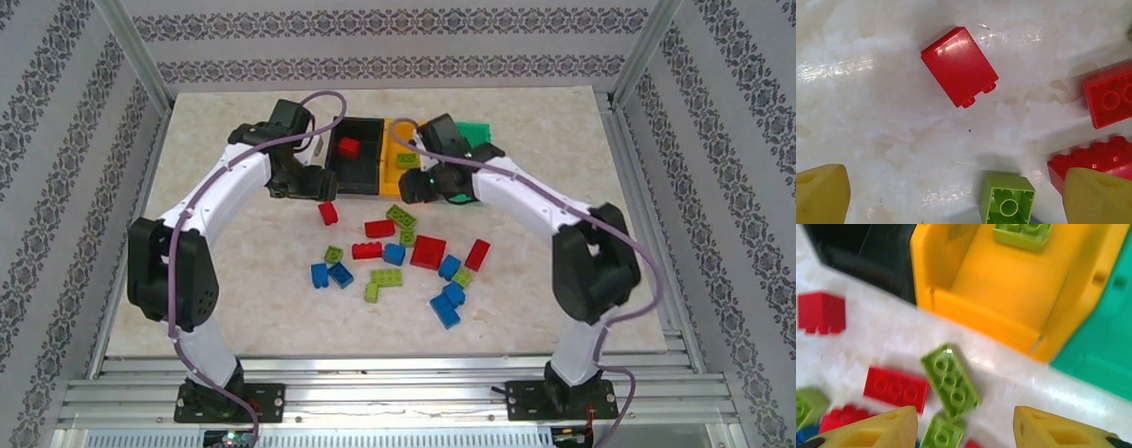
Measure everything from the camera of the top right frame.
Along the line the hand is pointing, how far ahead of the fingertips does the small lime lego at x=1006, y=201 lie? For the fingertips to be even with the small lime lego at x=1006, y=201, the arm must advance 8.6 cm.
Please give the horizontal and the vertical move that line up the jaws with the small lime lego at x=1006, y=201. To center the small lime lego at x=1006, y=201 on the tool axis, the gripper moves 3.6 cm to the right and 10.7 cm down.
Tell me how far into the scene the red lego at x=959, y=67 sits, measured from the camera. The photo places the red lego at x=959, y=67 at a depth of 18.2 cm.
